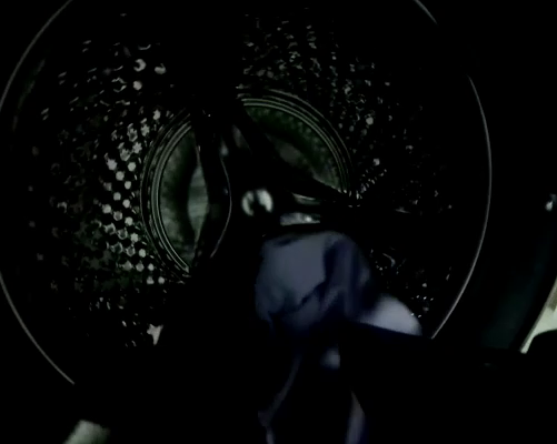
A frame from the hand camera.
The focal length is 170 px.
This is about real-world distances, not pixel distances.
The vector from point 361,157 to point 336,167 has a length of 0.08 m.
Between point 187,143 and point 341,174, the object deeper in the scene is point 341,174.
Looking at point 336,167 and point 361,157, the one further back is point 336,167.
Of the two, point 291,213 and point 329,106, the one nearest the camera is point 329,106.
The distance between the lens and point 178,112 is 0.29 m.
